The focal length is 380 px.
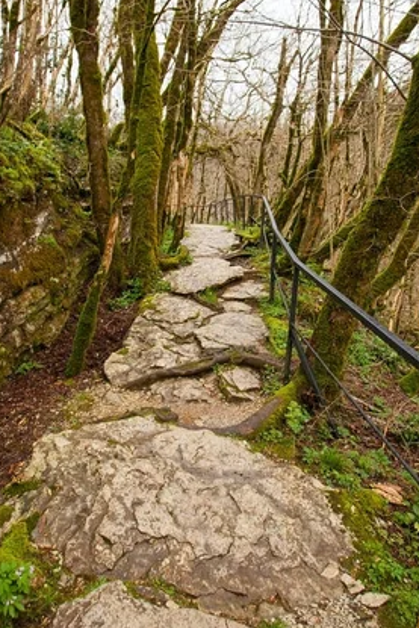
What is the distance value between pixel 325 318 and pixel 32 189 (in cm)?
323

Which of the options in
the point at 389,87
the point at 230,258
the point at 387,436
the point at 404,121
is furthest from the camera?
the point at 230,258

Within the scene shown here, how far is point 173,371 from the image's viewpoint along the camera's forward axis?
3.66 metres

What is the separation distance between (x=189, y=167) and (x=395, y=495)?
778 cm

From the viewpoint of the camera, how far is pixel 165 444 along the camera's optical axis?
262 cm

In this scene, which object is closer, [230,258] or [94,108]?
[94,108]

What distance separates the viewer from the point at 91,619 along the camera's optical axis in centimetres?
165

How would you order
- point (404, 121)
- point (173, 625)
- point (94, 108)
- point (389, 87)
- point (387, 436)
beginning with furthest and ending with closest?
point (389, 87) > point (94, 108) > point (387, 436) > point (404, 121) > point (173, 625)

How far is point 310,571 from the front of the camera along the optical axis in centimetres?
190

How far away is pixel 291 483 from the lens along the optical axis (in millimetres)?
2333

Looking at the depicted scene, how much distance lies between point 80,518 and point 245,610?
91 centimetres

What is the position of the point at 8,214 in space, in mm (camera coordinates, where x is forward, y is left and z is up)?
(3547, 1967, 989)

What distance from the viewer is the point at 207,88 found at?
9047 millimetres

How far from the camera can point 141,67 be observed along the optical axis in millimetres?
3557

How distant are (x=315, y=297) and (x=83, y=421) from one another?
3.48 metres

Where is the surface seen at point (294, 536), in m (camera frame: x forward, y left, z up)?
(2.03, -0.41, -1.08)

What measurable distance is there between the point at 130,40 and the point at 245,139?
8.84 m

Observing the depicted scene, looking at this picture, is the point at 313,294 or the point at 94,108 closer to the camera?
the point at 94,108

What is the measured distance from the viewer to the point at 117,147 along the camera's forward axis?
8359 millimetres

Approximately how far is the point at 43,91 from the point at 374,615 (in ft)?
28.6

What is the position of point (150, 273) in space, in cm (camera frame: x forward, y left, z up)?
(556, 88, 64)

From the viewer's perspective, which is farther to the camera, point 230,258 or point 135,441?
point 230,258

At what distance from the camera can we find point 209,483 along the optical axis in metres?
2.33
